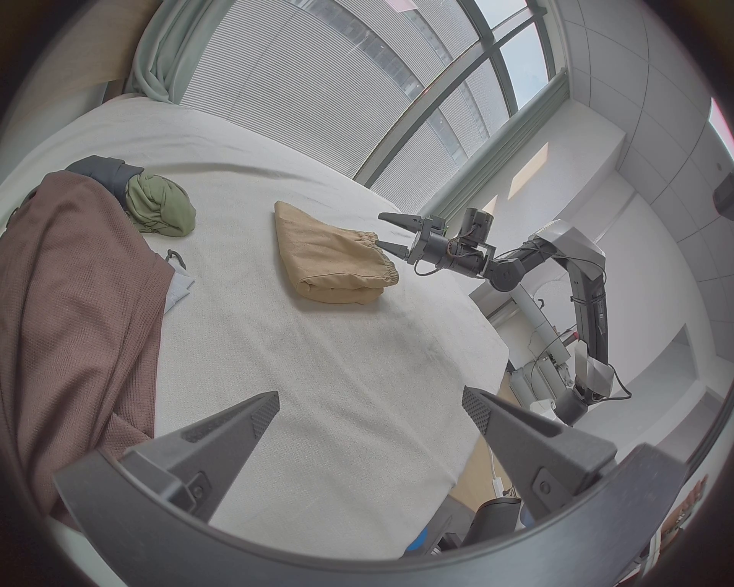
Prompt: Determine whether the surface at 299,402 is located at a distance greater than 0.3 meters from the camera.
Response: No

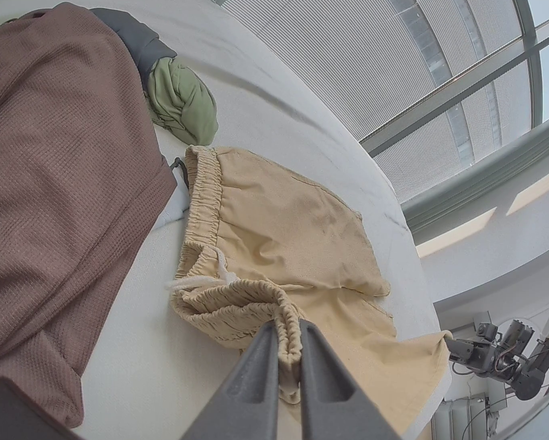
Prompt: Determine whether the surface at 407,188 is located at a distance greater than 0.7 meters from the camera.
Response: Yes

